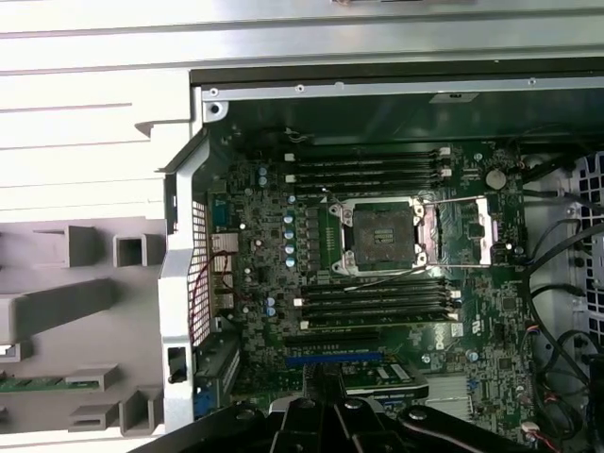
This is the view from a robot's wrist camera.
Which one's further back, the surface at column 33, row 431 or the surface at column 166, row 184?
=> Given the surface at column 33, row 431 and the surface at column 166, row 184, the farther one from the lens is the surface at column 33, row 431.
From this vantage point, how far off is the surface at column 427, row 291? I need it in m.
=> The camera is separated from the surface at column 427, row 291 by 0.360 meters.
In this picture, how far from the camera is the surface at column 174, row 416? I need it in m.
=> From the lens, the surface at column 174, row 416 is about 0.208 meters away.
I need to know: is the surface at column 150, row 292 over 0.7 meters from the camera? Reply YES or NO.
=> NO
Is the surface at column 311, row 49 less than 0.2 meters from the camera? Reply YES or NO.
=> NO
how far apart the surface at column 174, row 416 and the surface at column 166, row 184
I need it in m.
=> The real-world distance between the surface at column 174, row 416 and the surface at column 166, row 184 is approximately 0.134 meters.
